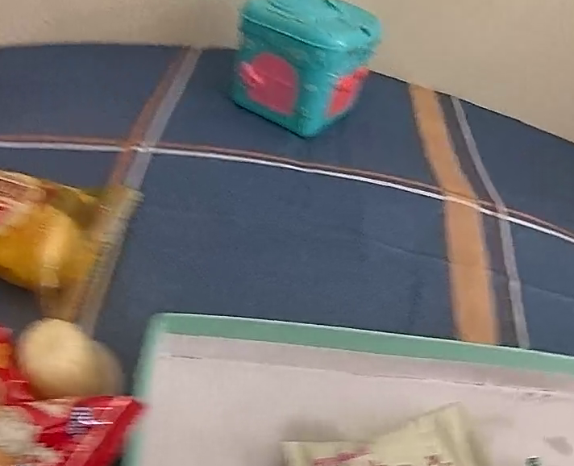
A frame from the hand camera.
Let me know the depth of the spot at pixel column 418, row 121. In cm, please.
about 40.9 centimetres
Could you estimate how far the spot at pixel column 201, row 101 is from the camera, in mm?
about 367 millimetres
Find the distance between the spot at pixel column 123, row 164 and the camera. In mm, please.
about 301 millimetres
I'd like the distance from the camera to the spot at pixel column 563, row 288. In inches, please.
about 12.1 inches
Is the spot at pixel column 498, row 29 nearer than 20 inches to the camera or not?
yes
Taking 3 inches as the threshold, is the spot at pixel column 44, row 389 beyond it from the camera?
yes
